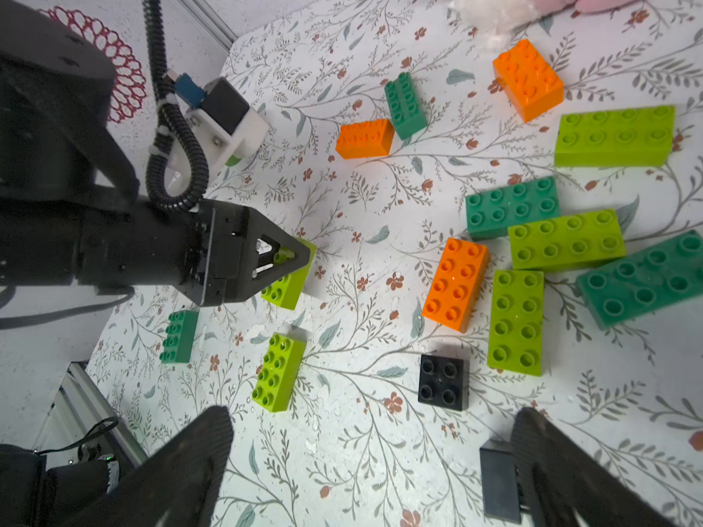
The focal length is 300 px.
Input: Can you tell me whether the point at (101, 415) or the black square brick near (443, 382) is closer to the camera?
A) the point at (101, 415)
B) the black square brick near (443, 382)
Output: B
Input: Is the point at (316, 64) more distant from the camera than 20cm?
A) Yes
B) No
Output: A
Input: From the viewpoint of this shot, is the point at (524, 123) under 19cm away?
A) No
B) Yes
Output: A
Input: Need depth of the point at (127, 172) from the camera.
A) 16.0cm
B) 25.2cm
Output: A
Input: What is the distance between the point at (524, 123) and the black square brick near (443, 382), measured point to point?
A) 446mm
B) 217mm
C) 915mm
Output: B
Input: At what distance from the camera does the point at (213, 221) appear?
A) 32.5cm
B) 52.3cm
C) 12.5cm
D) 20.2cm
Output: D
